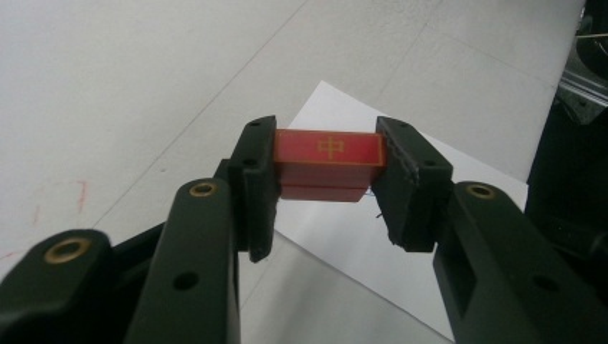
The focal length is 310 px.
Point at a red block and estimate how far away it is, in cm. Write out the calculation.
Pixel: (330, 162)
Endpoints: (278, 163), (384, 168)
Span in pixels = √((384 − 278)² + (168 − 163)²) = 106 px
Real span ≈ 3.4 cm
Distance = focal length × real span / span in pixels = 310 × 3.4 / 106 = 9.9 cm
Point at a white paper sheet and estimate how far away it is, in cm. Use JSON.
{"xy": [339, 231], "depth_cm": 17.4}
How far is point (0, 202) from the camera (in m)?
0.172
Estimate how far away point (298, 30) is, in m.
0.238
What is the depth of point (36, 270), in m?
0.054
